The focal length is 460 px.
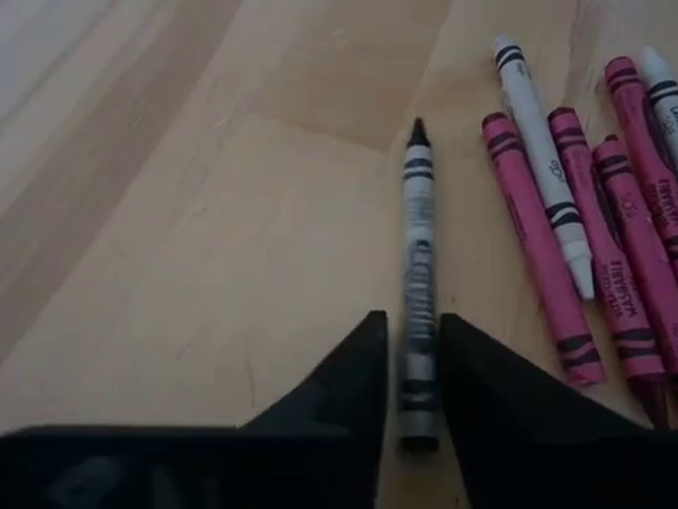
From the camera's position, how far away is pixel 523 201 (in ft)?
0.331

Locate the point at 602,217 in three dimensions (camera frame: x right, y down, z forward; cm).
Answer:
(5.9, -0.8, 9.8)

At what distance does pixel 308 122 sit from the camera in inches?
4.61

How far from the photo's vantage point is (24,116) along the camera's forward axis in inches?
4.76

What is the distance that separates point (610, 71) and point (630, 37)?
22 mm

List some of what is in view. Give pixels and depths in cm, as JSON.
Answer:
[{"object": "grey crayon", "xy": [415, 269], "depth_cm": 9.8}]

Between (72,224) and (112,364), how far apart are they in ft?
0.115

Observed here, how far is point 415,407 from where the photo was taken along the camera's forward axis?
88 mm

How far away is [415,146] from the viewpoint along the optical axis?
110mm

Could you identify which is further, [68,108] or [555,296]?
[68,108]

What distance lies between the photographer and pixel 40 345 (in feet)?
0.315

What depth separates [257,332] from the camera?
95 mm

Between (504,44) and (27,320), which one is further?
(504,44)

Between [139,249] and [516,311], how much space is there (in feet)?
0.273

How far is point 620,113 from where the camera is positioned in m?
0.110

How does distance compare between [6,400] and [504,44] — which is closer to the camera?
[6,400]

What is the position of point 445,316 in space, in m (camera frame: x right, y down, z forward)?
(0.024, 0.014, 0.099)

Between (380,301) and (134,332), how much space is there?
2.00 inches
